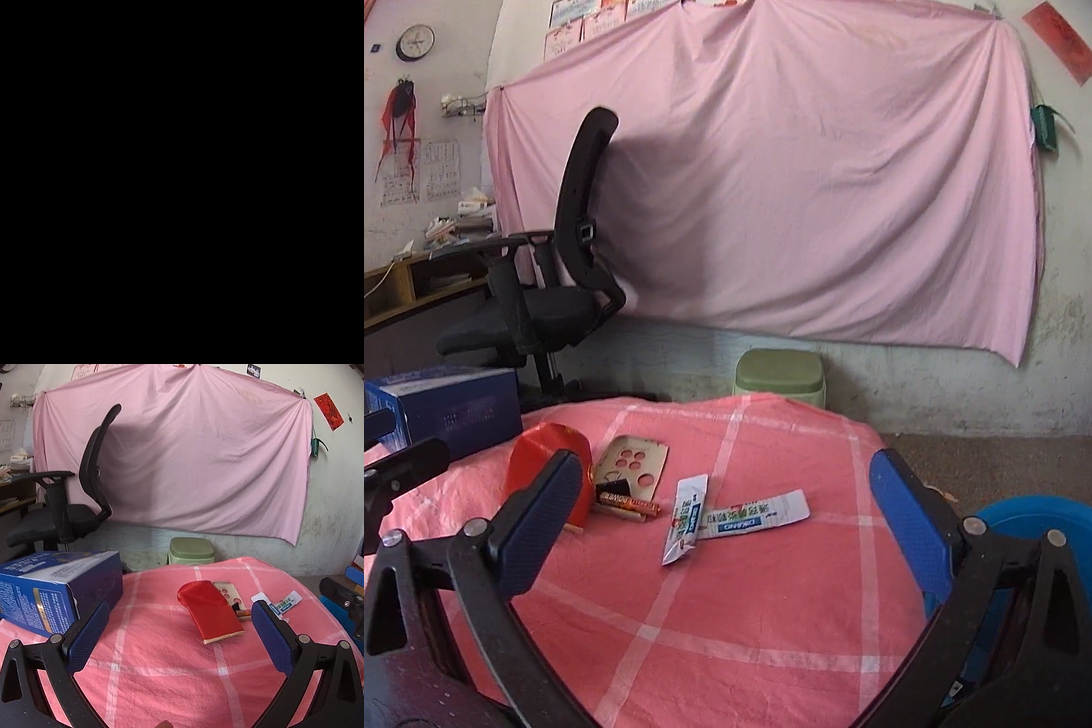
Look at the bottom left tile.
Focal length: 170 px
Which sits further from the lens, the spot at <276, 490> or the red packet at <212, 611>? The spot at <276, 490> is farther.
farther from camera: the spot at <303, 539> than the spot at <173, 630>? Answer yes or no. Yes.
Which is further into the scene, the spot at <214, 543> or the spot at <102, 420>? Probably the spot at <214, 543>.
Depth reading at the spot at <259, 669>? That's 12.5 centimeters.
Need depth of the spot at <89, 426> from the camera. 71.6 centimeters.
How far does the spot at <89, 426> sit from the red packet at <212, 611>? ~110.7 centimeters
